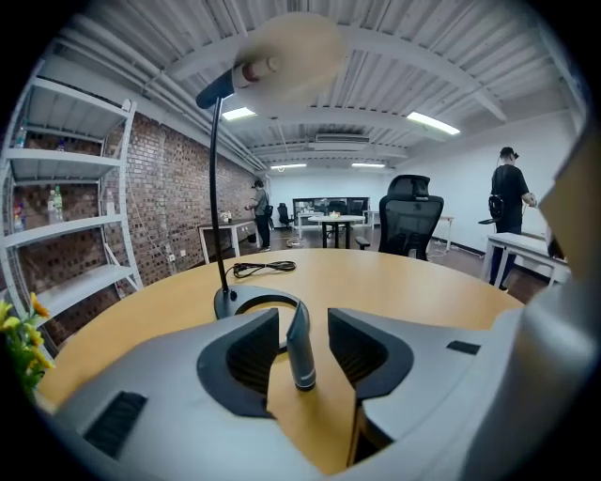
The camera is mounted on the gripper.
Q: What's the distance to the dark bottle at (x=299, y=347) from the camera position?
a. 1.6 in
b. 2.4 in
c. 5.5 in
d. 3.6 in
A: d
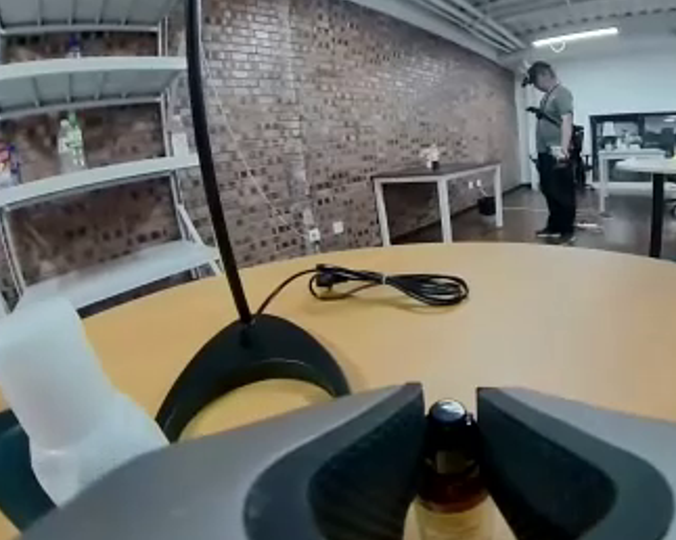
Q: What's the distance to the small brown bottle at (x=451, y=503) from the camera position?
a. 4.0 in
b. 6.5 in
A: a
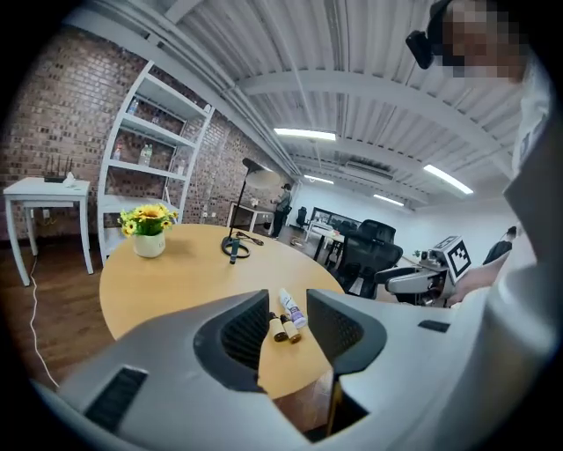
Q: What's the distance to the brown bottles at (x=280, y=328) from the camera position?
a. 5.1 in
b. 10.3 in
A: b
